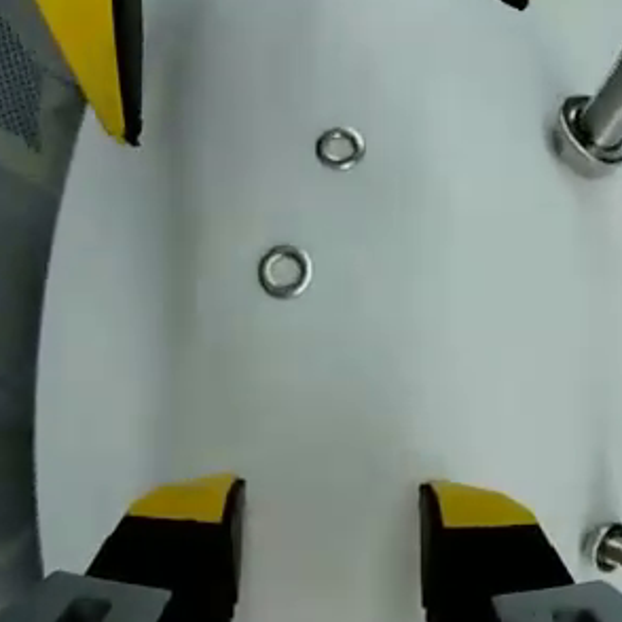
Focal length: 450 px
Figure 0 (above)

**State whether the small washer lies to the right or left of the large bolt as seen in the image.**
left

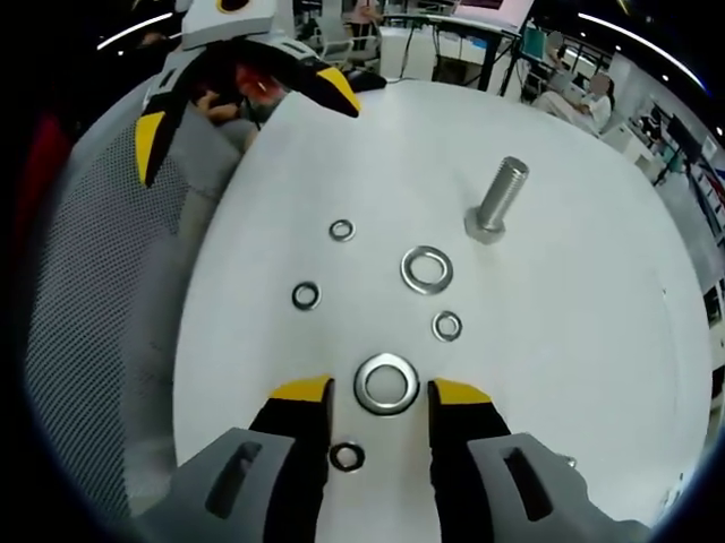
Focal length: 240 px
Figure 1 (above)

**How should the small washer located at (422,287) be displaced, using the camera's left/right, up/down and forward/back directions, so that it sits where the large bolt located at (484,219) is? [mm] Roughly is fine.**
49 mm right, then 48 mm up, then 6 mm forward

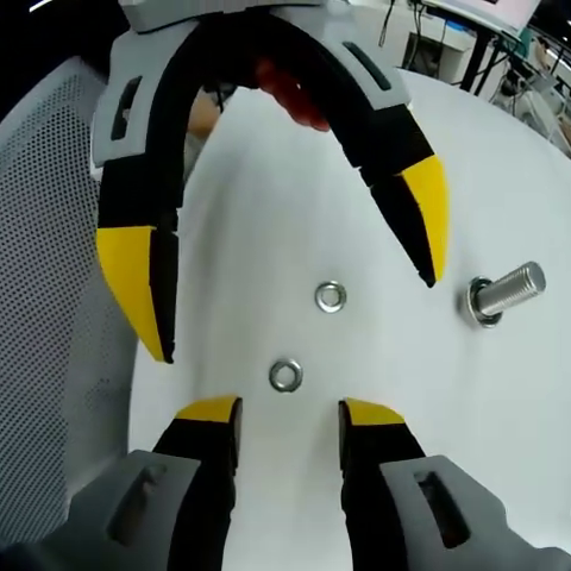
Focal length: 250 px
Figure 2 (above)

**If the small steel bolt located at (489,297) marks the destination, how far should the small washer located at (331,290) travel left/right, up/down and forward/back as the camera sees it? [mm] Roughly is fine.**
96 mm right, then 4 mm down, then 38 mm back

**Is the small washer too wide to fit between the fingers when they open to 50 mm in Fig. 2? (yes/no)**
no

